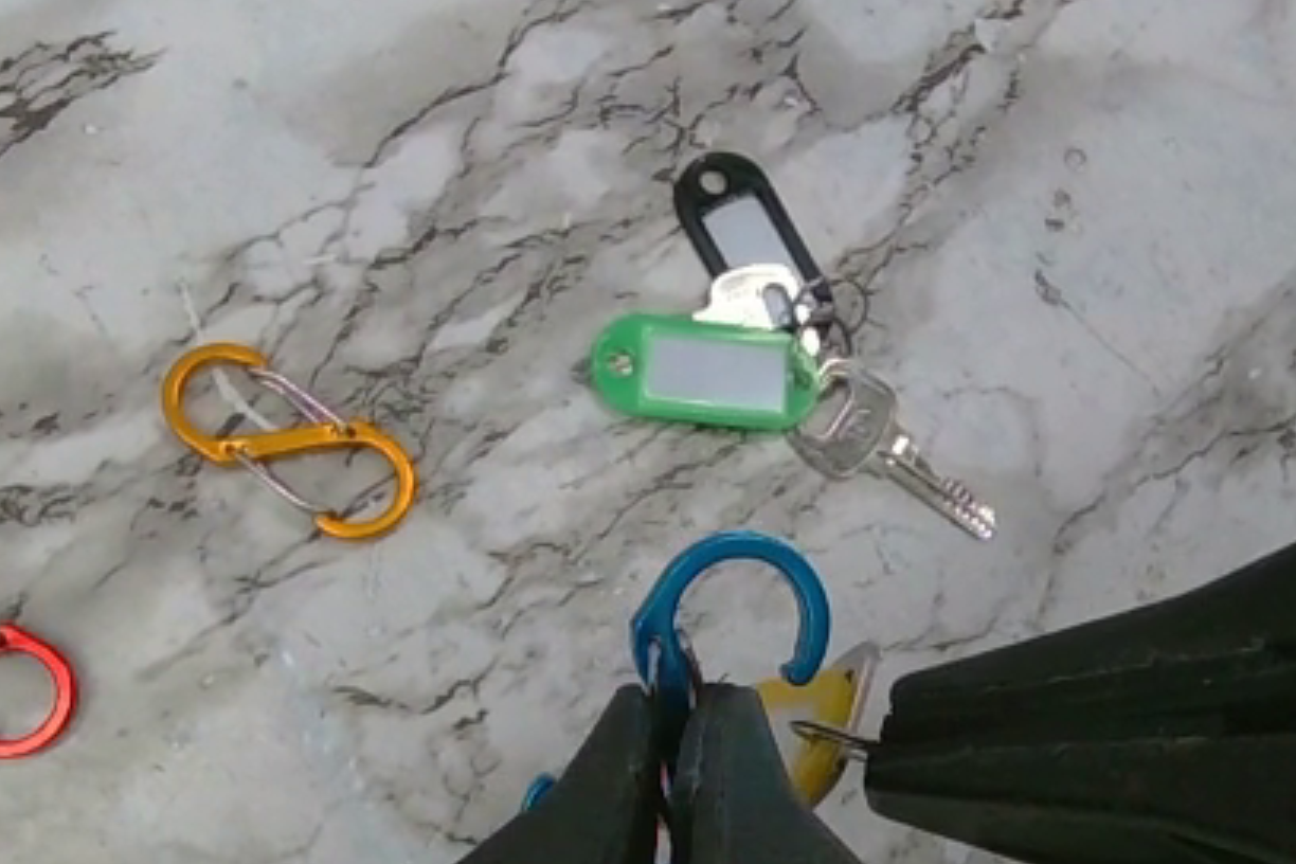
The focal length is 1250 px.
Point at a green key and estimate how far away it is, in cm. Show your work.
Pixel: (655, 366)
Edge pixels: (591, 358), (818, 385)
Apparent size = sqrt((818 - 591)**2 + (385 - 358)**2) = 229 px
Real size ~ 4.9 cm
Distance = focal length * real size / apparent size = 1250 * 4.9 / 229 = 26.7 cm
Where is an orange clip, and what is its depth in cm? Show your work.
Pixel: (331, 430)
Edge pixels: (171, 367), (402, 513)
Apparent size = sqrt((402 - 171)**2 + (513 - 367)**2) = 273 px
Real size ~ 5.1 cm
Distance = focal length * real size / apparent size = 1250 * 5.1 / 273 = 23.4 cm
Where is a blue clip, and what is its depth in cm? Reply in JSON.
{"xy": [662, 662], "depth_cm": 14.4}
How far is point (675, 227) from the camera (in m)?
0.272
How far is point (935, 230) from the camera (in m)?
0.289
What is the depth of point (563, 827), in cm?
9.8
